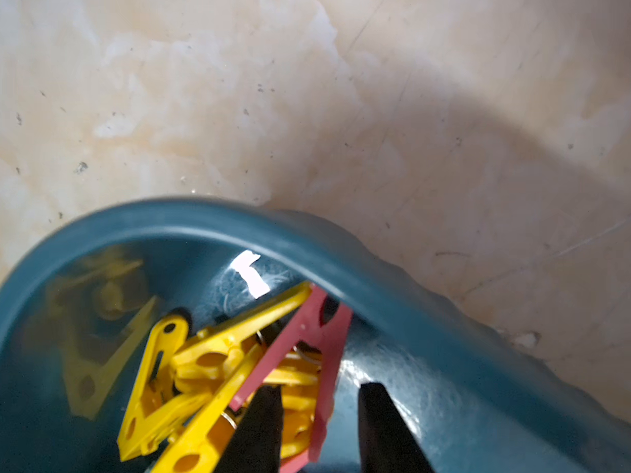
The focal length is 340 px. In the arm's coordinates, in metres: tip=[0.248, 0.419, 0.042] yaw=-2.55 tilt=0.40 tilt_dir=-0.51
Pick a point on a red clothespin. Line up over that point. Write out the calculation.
Red clothespin: pixel (316, 334)
Going straight down, the gripper lands at: (322, 393)
Offset right in the picture: about -0.002 m
Offset up in the picture: about 0.018 m
Picture right, in the arm's axes = (cos(yaw), sin(yaw)) = (cos(-2.55), sin(-2.55)) = (-0.830, -0.558)
Picture up, in the arm's axes = (-sin(yaw), cos(yaw)) = (0.558, -0.830)
Move = offset right * picture right + offset up * picture up = -0.002 * (-0.830, -0.558) + 0.018 * (0.558, -0.830) = (0.012, -0.014) m
New position = tip + move = (0.248, 0.419) + (0.012, -0.014) = (0.260, 0.405) m
Length of the move = sqrt(0.012^2 + (-0.014)^2) = 0.018 m
Already lined up (within 0.02 m)? 0.018 < 0.02, so yes
